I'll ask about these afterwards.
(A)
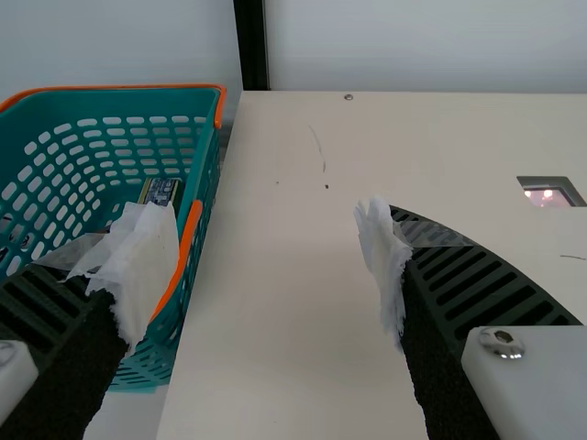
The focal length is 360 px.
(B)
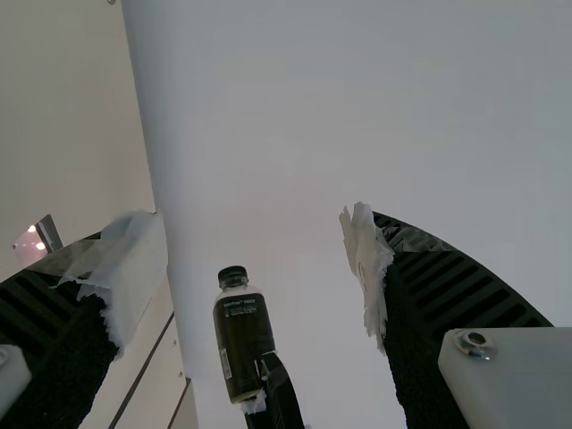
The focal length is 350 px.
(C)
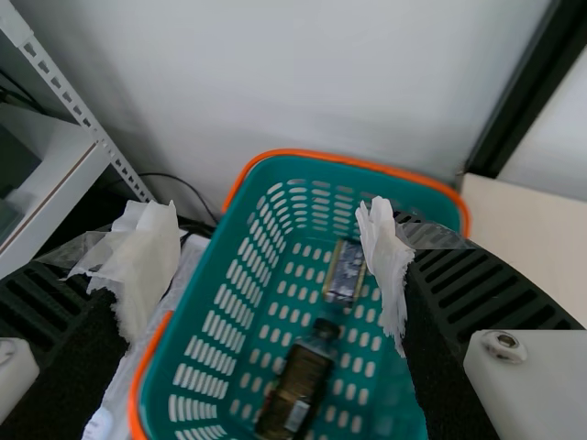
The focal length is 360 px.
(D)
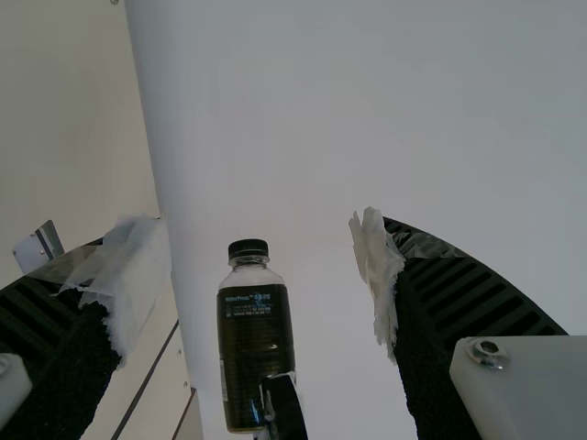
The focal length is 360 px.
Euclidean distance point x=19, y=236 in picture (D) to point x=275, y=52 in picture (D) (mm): 371
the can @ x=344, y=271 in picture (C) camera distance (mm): 531
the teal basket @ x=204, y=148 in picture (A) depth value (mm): 374
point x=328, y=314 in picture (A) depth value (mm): 318
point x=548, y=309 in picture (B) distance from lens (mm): 613
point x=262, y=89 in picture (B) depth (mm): 518
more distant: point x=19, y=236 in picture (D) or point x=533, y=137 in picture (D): point x=533, y=137 in picture (D)
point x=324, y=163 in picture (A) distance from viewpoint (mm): 454
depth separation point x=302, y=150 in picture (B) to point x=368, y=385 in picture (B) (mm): 251
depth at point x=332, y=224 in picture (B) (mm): 613
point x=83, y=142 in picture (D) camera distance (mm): 407
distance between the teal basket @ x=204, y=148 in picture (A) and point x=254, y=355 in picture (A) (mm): 211
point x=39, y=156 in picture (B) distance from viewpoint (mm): 354
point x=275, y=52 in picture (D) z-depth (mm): 485
